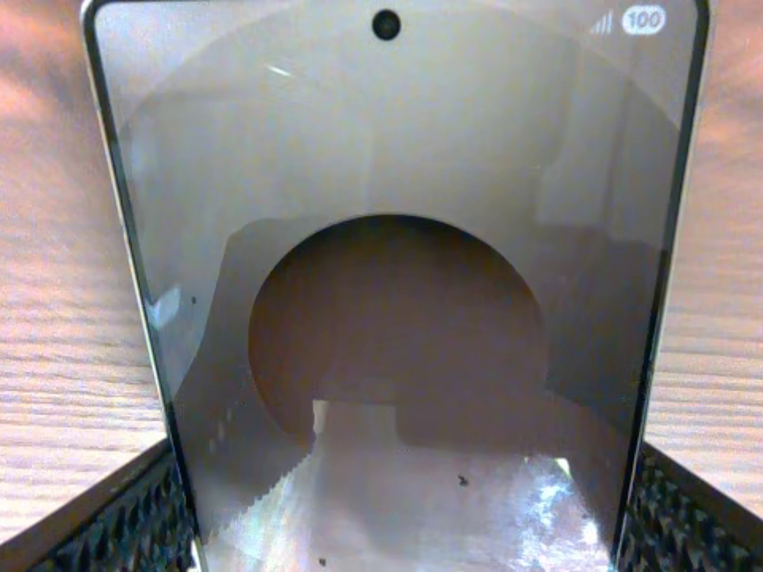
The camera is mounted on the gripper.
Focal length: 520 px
Please report the up or down distance, in the wrist camera image, between the gripper's pointing line and the phone near [398, 164].

5.5 centimeters up

how far ahead of the gripper tips is the phone near [398, 164] along its axis

0.7 centimeters

What's the sideways correction so the jaws line up with the phone near [398, 164]?

0.2 centimeters to the left

